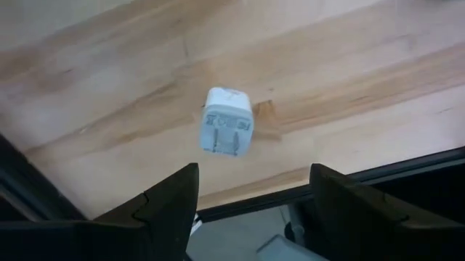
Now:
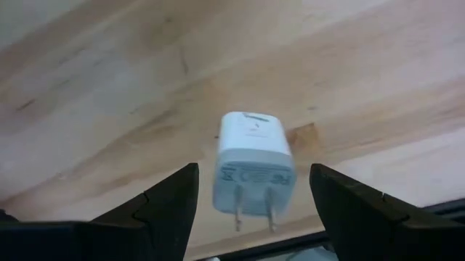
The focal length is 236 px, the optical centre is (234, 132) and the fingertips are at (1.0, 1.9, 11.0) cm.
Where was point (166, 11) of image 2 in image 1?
[180, 13]
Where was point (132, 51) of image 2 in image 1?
[150, 40]
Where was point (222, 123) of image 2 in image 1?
[208, 95]
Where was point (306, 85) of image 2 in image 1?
[267, 71]
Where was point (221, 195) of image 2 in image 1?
[204, 136]
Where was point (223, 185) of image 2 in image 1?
[206, 128]
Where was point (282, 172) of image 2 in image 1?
[245, 121]
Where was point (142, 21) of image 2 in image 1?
[161, 20]
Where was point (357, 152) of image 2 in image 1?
[302, 125]
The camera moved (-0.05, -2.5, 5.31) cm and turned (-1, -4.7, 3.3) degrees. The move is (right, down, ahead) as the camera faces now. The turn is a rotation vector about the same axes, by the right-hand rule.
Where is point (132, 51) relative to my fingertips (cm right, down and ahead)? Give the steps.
Same point in image 1: (150, 40)
Lens distortion: small
Corrected for the turn = (150, 40) rotated by (1, 4.7, -3.3) degrees = (166, 42)
Disparity in x = 166 - 132 = 34 px
Pixels from centre = 166 - 234 = -68 px
Depth = (focal length * move right - pixels from centre * move ahead) / disparity = (236 * (-0.05) - (-68) * 5.31) / 34 = (-11.8 - (-361.08)) / 34 = 349.28 / 34 = 10.3 cm
Right of the camera = (x - centre x) * depth / focal length = (132 - 234) * 10.3 / 236 = -4.5 cm
Down from the camera = (y - centre y) * depth / focal length = (51 - 132) * 10.3 / 236 = -3.5 cm
From the fingertips = (right, down, depth) - fingertips = (-4.5, -3.5, 10.3) - (1.0, 1.9, 11.0) = (-5.5, -5.4, -0.7) cm
Between the fingers? no
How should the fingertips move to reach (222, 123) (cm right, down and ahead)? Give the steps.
Same point in image 1: (208, 95)
Lens distortion: small
Corrected for the turn = (208, 95) rotated by (1, 4.7, -3.3) degrees = (225, 92)
Disparity in y = 92 - 123 = -31 px
Pixels from centre = 92 - 132 = -40 px
Depth = (focal length * move down - pixels from centre * move ahead) / disparity = (236 * (-2.5) - (-40) * 5.31) / (-31) = (-590 - (-212.4)) / (-31) = -377.6 / (-31) = 12.2 cm
Right of the camera = (x - centre x) * depth / focal length = (222 - 234) * 12.2 / 236 = -0.6 cm
Down from the camera = (y - centre y) * depth / focal length = (123 - 132) * 12.2 / 236 = -0.5 cm
From the fingertips = (right, down, depth) - fingertips = (-0.6, -0.5, 12.2) - (1.0, 1.9, 11.0) = (-1.6, -2.4, 1.2) cm
Between the fingers? no
